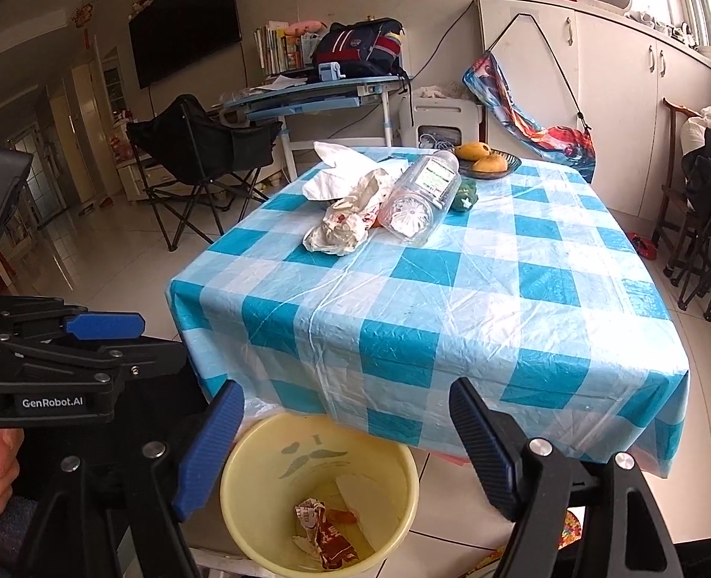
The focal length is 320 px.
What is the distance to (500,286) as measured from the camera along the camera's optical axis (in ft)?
0.795

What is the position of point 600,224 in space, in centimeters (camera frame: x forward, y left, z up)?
(31.0, -30.8, 8.4)

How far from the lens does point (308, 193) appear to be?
34.9 centimetres

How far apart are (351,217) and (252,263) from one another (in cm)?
11.1

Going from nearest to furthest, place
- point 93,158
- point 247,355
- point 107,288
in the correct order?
point 247,355
point 107,288
point 93,158

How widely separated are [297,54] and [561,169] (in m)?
1.479

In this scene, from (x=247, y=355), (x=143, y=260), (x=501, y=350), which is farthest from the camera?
(x=143, y=260)

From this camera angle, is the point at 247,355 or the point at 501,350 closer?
the point at 501,350

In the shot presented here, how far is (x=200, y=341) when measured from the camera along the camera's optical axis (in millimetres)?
310

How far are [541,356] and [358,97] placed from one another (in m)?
1.196

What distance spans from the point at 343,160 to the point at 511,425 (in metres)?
0.347

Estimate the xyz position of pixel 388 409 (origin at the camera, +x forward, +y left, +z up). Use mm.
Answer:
(271, -30, -108)

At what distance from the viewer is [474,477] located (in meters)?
0.476

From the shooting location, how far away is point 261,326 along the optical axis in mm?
259

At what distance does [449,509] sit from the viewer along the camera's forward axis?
437 millimetres

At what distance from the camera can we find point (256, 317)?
0.845ft

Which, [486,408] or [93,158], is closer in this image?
[486,408]

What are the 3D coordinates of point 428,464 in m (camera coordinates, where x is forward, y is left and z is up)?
(0.512, -0.136, -0.321)

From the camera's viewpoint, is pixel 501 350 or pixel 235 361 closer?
pixel 501 350

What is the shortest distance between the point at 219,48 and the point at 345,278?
2.130 metres

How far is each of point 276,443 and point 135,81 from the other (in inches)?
124.22

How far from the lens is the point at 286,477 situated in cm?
41.7

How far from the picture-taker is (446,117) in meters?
1.189
